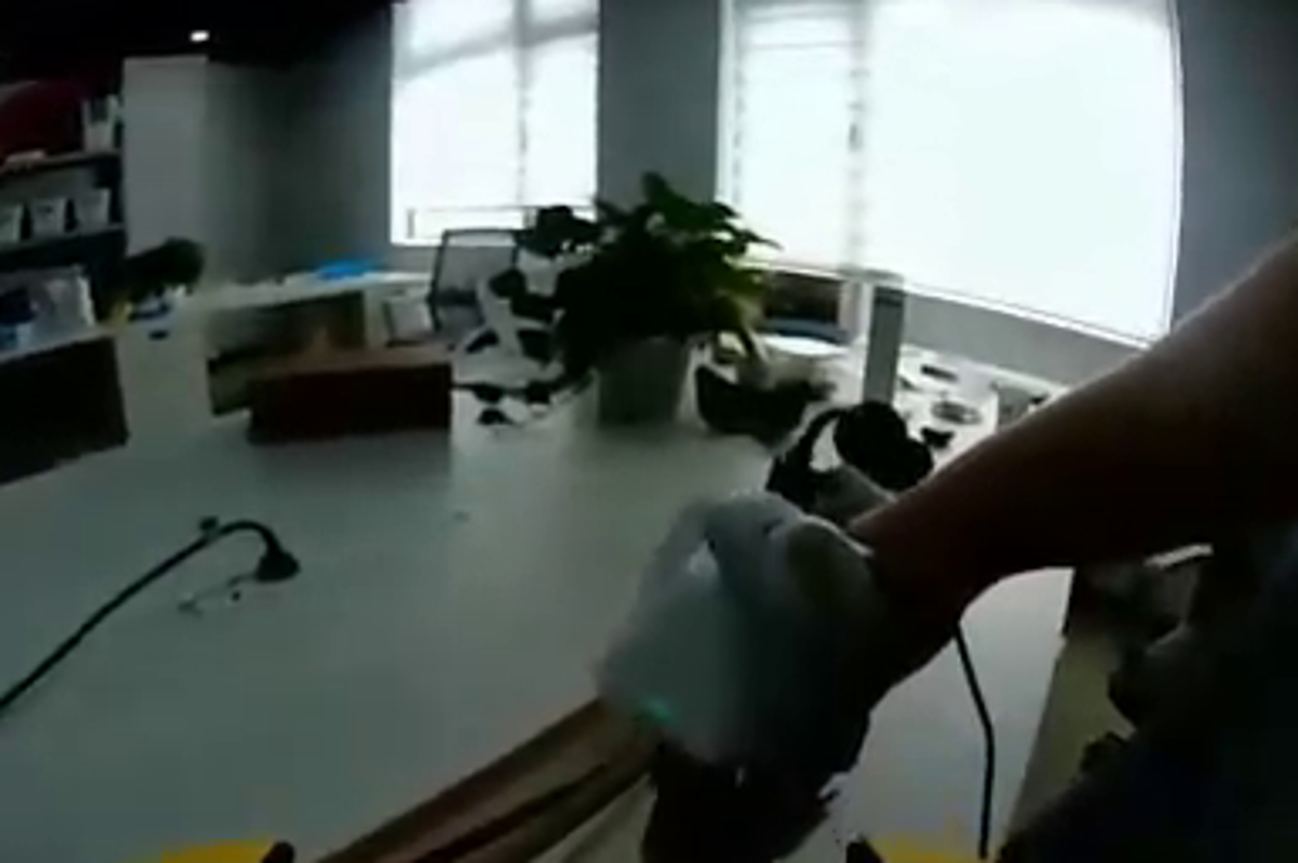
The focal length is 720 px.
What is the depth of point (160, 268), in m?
2.80
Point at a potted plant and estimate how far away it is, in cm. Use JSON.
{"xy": [655, 278], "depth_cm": 100.2}
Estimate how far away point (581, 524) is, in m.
0.72
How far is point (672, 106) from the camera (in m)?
2.78
